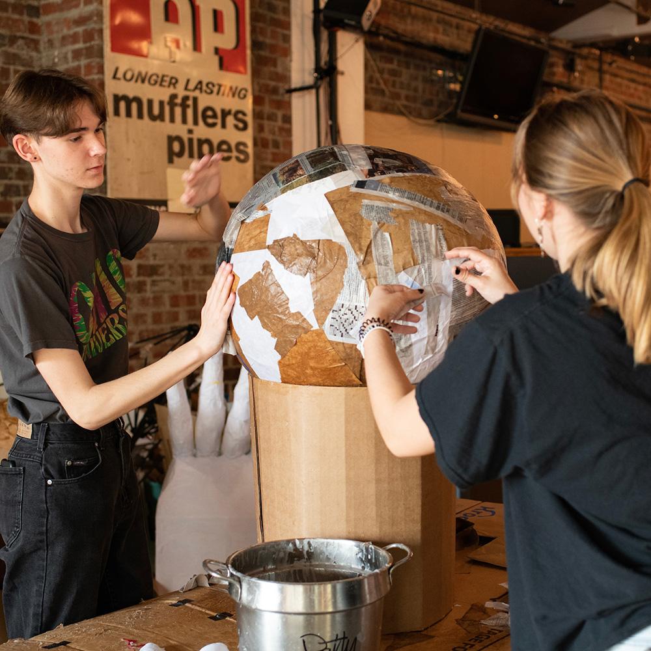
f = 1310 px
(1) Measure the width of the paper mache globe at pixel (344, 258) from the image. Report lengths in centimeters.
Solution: 56.6
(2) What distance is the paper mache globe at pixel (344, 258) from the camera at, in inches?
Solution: 105.2
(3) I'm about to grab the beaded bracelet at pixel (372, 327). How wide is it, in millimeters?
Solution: 64
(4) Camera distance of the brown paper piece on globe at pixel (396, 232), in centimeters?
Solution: 267.8
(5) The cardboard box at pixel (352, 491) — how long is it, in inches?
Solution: 24.7
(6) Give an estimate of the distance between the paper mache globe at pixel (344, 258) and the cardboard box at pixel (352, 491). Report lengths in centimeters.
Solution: 49.2
